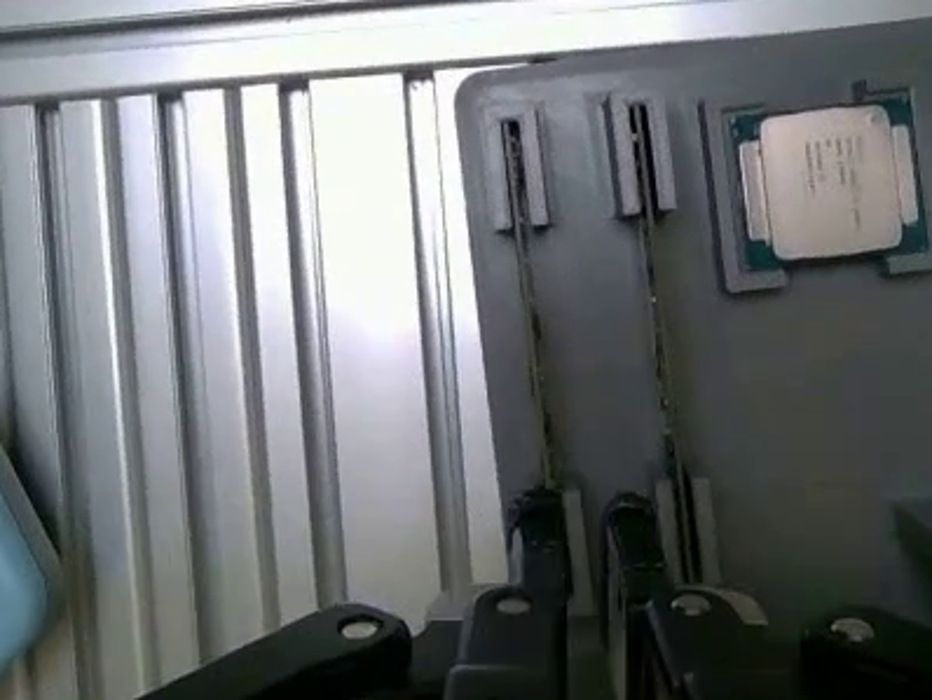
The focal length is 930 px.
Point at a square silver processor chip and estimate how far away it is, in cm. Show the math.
Pixel: (830, 188)
Endpoints: (747, 193), (895, 175)
Apparent size = sqrt((895 - 747)^2 + (193 - 175)^2) = 149 px
True size: about 4.3 cm
Depth = focal length * true size / apparent size = 930 * 4.3 / 149 = 26.8 cm
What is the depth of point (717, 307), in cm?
27.6
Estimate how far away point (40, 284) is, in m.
0.292
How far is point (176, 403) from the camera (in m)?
0.290
